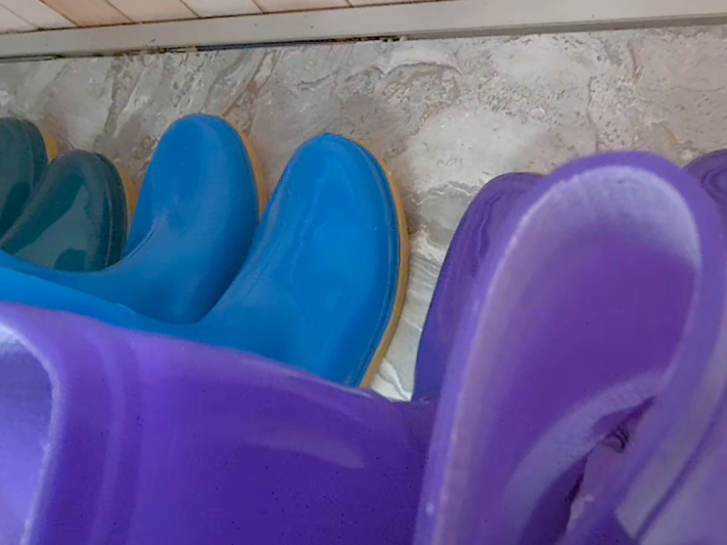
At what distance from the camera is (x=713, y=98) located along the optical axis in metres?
0.321

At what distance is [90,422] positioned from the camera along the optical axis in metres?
0.115

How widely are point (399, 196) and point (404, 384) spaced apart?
99mm

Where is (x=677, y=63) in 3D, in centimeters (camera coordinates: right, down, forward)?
(16.7, -10.4, 33.4)

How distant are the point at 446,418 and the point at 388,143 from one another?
0.342 metres

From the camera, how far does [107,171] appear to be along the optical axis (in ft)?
1.609

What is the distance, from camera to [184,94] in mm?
516

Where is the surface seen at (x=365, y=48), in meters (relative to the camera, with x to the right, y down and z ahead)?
(0.004, -0.135, 0.442)

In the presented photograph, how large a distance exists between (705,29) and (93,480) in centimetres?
34.3

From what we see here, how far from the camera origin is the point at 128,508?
0.395ft

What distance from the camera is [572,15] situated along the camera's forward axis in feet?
1.242

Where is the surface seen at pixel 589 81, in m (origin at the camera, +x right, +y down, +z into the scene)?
(0.126, -0.100, 0.359)

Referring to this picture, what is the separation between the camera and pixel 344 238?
1.242ft

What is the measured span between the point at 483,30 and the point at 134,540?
36.3cm

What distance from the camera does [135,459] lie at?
0.401 ft

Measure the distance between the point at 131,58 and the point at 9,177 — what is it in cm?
11.4

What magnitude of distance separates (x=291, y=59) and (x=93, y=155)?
0.467 feet

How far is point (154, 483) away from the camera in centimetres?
12.5
